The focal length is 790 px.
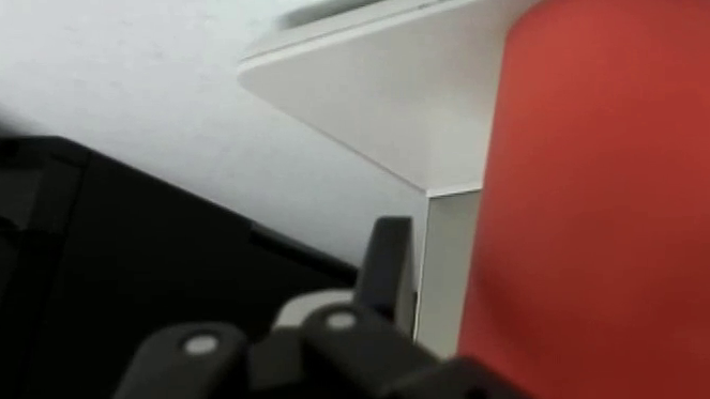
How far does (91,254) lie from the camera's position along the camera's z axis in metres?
0.339

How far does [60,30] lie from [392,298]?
0.564 feet

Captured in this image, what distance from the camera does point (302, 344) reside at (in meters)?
0.115

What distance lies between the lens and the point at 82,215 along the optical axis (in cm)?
33.8

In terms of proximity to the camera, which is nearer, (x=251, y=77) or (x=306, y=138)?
(x=251, y=77)

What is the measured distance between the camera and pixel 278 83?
21.8 cm

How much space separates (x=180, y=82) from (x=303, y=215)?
0.429 feet

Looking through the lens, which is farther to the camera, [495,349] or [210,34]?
[210,34]

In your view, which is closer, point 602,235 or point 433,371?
point 433,371

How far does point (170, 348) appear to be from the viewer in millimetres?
112

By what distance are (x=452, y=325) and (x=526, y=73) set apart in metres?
0.123

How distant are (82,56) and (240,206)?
0.139 meters

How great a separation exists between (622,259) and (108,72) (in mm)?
199

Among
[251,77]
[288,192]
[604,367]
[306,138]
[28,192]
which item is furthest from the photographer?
[288,192]

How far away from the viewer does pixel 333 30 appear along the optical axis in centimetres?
19.5

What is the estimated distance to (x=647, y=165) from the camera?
5.45 inches

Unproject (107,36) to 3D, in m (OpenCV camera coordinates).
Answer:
(-0.074, -0.050, 0.253)

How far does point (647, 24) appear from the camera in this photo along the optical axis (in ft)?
0.496

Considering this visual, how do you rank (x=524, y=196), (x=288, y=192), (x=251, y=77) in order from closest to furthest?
(x=524, y=196), (x=251, y=77), (x=288, y=192)

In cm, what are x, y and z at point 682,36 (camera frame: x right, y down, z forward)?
(6.6, -3.3, 15.0)

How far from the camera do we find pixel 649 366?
12.7cm

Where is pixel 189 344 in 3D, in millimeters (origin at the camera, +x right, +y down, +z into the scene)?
(-22, 19, 112)

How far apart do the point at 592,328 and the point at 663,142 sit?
38 millimetres
